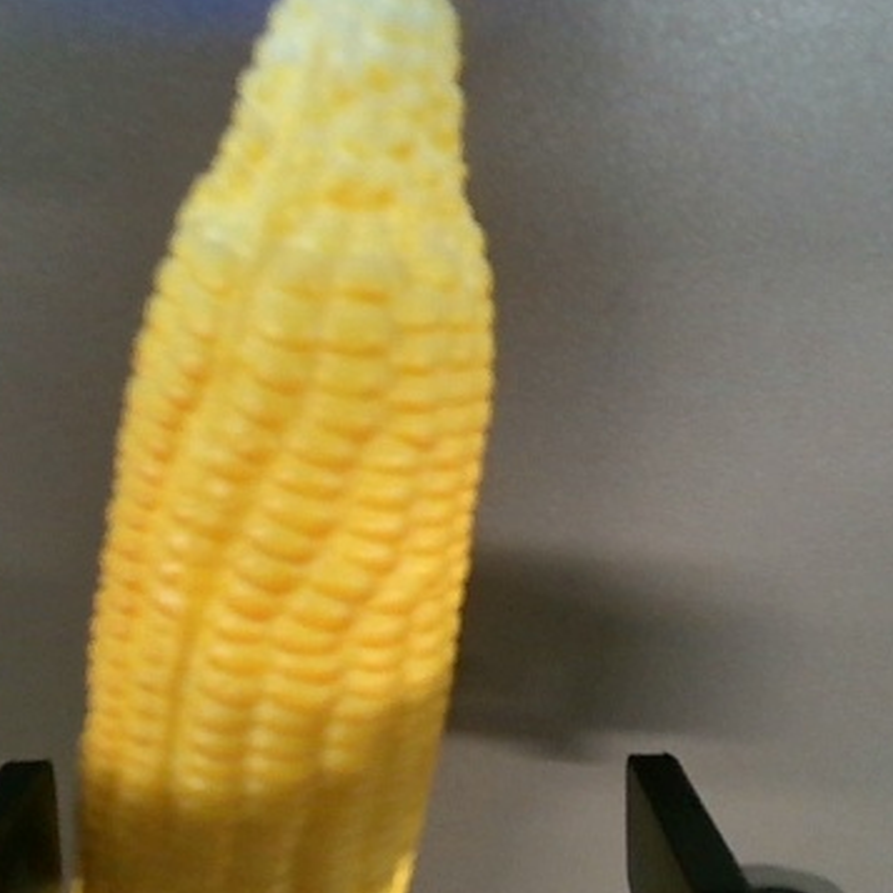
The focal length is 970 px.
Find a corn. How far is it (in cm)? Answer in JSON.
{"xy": [311, 386], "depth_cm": 9.2}
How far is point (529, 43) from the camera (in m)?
0.12
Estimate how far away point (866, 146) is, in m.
0.12
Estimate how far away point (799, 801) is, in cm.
16.6
